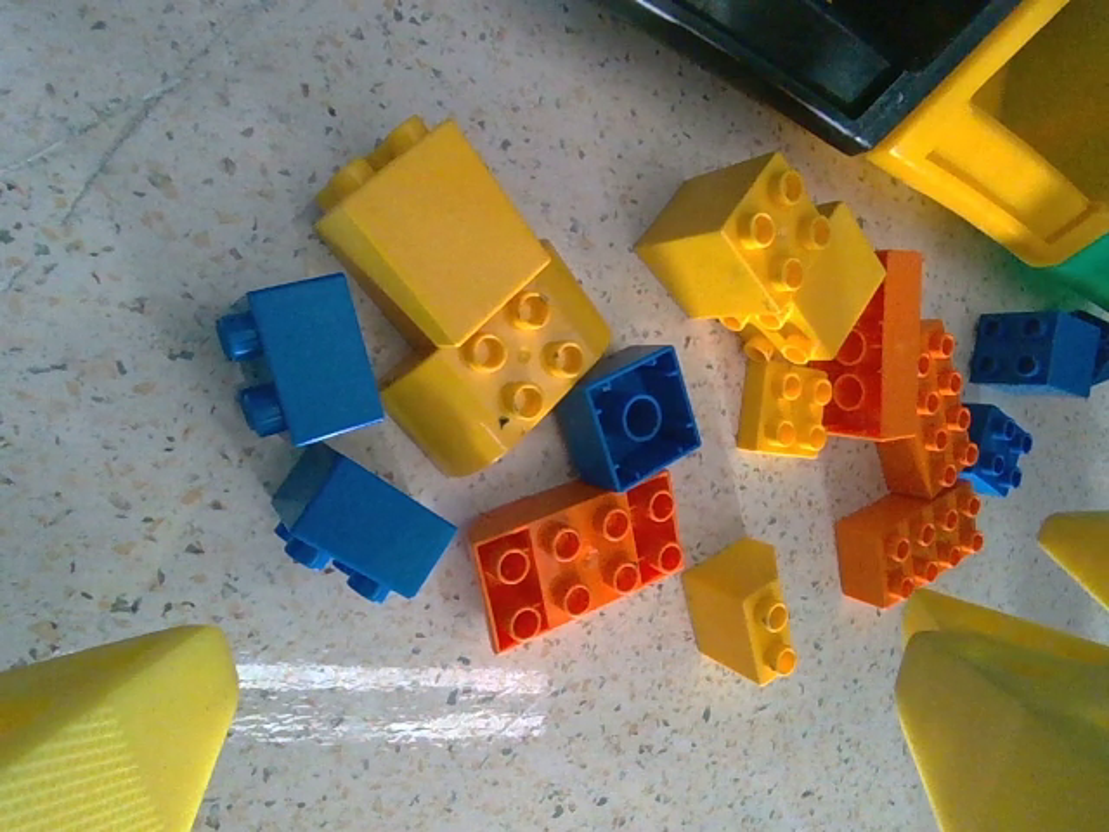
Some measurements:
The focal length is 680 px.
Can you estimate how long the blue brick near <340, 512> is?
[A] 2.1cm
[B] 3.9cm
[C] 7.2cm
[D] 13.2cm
[B] 3.9cm
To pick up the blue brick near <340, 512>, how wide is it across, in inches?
0.8in.
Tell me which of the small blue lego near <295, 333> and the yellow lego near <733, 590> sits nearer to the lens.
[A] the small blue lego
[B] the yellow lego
[A] the small blue lego
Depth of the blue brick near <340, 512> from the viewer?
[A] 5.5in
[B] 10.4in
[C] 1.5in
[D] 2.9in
[A] 5.5in
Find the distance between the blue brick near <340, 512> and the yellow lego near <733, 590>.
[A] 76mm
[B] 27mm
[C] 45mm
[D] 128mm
[D] 128mm
